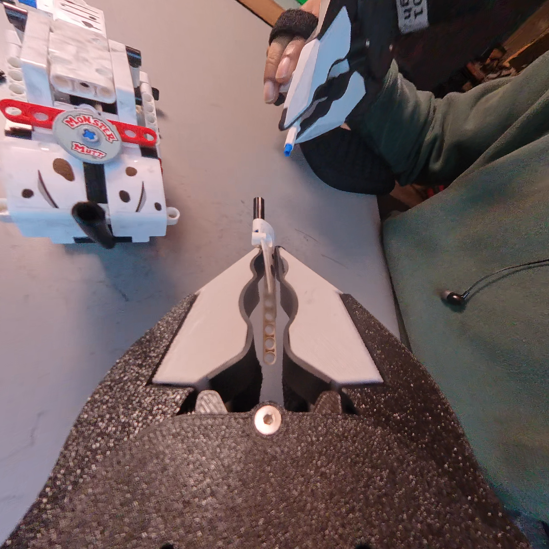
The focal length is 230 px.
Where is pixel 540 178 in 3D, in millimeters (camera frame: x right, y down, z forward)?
(239, -86, 207)

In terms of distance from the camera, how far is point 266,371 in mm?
176

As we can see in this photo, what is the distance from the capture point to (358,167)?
0.345 m

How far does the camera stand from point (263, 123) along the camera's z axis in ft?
1.040

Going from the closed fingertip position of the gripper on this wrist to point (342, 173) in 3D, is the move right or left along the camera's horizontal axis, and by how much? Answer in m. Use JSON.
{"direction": "right", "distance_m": 0.093}

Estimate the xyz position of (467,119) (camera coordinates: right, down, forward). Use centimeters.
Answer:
(26.9, -21.6, 32.1)

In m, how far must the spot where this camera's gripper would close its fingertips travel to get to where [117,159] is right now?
0.095

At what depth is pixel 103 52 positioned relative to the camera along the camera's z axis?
122mm

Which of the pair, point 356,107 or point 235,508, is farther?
point 356,107

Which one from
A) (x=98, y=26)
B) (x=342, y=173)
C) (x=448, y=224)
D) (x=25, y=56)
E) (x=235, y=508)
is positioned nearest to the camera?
(x=235, y=508)

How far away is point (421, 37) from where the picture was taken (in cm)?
101.0

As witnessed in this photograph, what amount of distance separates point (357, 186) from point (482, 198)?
0.476ft

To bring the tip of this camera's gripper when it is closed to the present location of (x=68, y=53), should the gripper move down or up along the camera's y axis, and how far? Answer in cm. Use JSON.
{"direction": "up", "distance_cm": 9.1}

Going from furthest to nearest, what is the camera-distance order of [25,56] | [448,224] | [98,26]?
[448,224] → [98,26] → [25,56]

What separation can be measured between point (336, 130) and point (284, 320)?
0.325m

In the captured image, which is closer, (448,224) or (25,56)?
(25,56)

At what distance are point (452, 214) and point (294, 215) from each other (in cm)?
17.5

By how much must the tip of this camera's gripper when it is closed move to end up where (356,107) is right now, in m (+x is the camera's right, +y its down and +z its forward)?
(0.077, -0.144, 0.065)

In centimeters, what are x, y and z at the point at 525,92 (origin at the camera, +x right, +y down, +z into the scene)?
(28.7, -20.7, 26.3)

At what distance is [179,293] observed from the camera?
0.171 metres

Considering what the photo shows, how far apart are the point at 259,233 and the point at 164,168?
0.467 feet

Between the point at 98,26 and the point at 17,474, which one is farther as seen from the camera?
the point at 98,26

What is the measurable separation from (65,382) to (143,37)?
0.380m

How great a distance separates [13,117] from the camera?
92 mm

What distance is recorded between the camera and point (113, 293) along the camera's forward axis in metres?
0.152

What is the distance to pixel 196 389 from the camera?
2.47 inches

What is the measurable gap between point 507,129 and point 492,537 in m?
0.372
